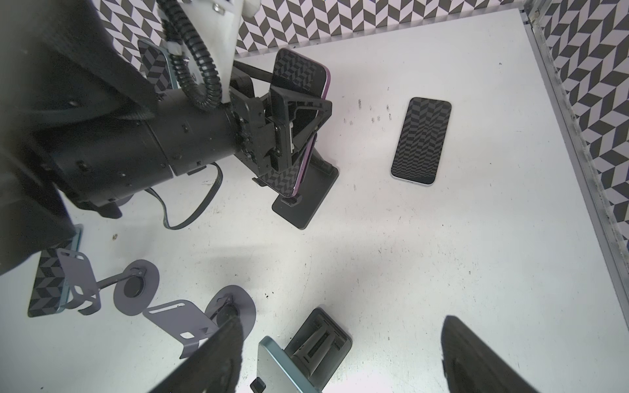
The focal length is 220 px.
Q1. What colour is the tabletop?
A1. The tabletop is white.

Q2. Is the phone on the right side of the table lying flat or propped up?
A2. Lying flat

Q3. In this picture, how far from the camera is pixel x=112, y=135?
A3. approx. 13.2cm

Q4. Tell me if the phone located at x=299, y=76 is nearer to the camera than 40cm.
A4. yes

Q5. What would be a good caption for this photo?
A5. A black robot gripper handles a phone at a stand on a white table, with other phones and stands nearby.

